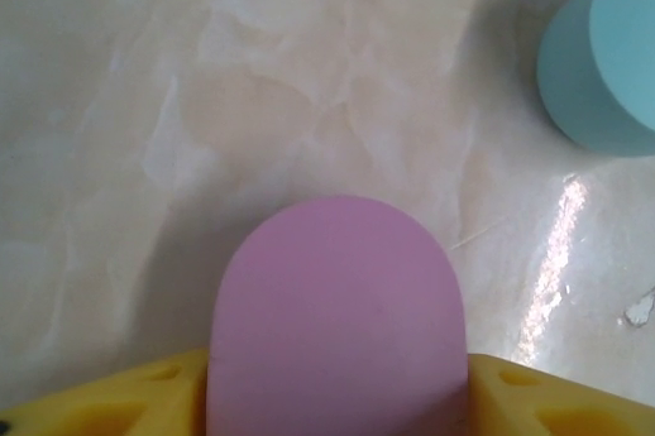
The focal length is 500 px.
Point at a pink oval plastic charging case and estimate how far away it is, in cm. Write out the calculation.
Location: (339, 360)
Endpoints: (212, 344), (464, 346)
Size in pixels = √((464 − 212)² + (346 − 344)²) = 252 px
True size ≈ 3.9 cm
Depth = focal length × true size ÷ size in pixels = 500 × 3.9 ÷ 252 = 7.7 cm
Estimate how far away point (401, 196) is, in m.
0.105
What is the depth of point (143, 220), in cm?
9.7
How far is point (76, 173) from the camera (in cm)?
9.6
